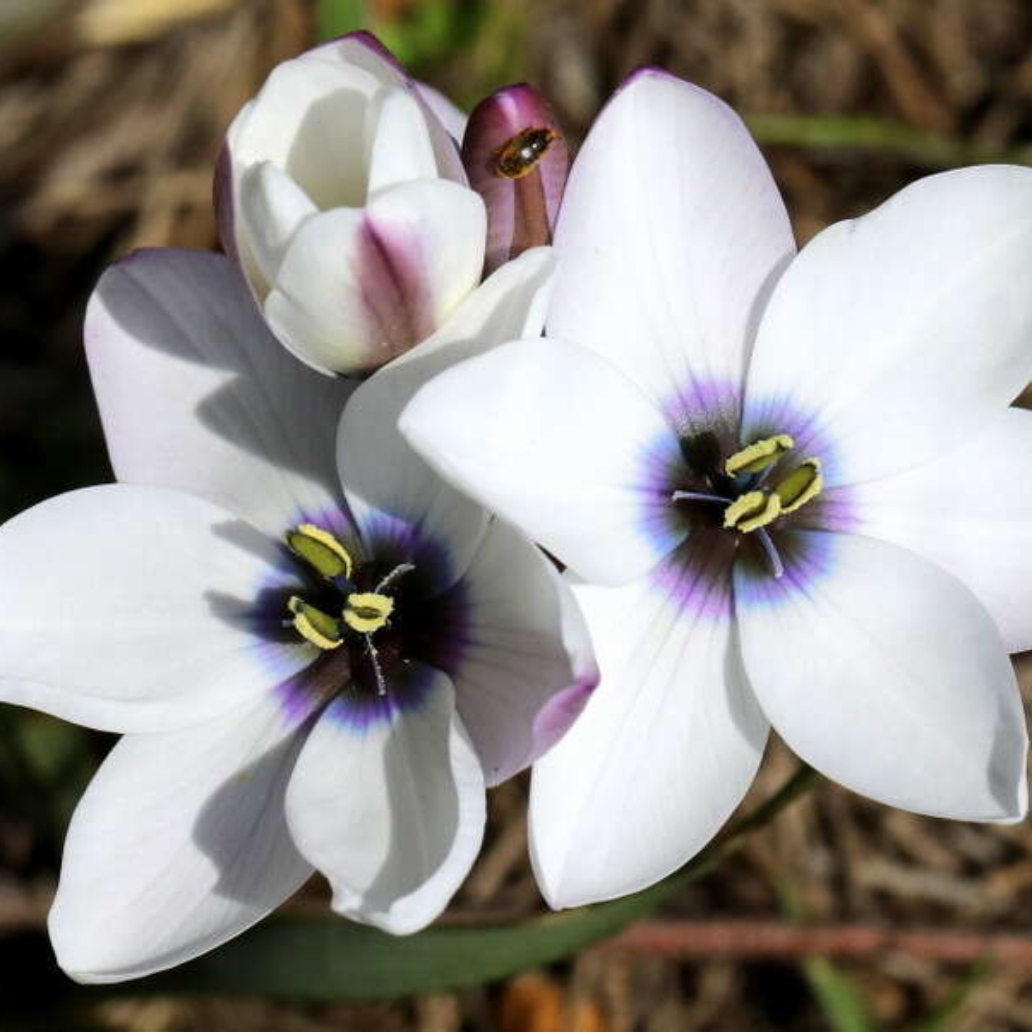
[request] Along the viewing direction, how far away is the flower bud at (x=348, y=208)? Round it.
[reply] 5 inches
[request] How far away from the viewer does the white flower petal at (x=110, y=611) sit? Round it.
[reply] 5 inches
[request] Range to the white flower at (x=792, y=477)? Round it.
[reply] 6 inches
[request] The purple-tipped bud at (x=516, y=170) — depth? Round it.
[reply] 5 inches
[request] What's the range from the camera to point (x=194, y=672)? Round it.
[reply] 5 inches
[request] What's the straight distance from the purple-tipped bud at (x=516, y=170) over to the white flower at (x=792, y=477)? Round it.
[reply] 1 inch
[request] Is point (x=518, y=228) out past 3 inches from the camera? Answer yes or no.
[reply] yes
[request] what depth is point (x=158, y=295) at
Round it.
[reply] 6 inches
